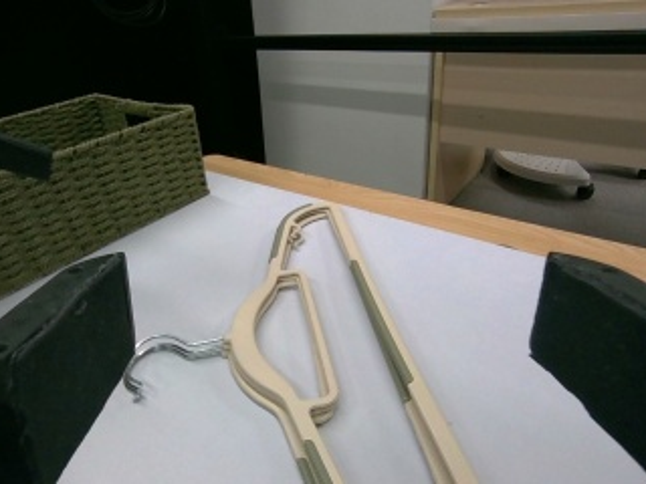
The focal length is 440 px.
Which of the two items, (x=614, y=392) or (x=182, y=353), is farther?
(x=182, y=353)

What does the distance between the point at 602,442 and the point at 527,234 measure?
274mm

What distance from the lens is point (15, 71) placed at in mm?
954

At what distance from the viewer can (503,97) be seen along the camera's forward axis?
1.40 meters

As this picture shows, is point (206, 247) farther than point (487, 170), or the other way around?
point (487, 170)

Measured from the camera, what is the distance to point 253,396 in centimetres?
30.5

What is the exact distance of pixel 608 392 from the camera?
0.08 meters

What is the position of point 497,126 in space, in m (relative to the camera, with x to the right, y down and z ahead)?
(0.558, -0.373, 1.449)

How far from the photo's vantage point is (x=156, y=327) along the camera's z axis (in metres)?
0.37

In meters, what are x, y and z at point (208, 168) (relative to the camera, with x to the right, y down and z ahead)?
(-0.191, -0.123, 0.720)

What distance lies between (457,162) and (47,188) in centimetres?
159.1

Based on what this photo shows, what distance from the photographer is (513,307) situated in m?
0.37

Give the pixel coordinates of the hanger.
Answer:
(319, 353)

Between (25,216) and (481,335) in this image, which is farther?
(25,216)

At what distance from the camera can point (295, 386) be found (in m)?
0.31

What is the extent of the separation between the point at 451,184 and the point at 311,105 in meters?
0.63

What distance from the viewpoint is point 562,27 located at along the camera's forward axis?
1.18m

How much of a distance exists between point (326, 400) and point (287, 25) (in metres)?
1.55
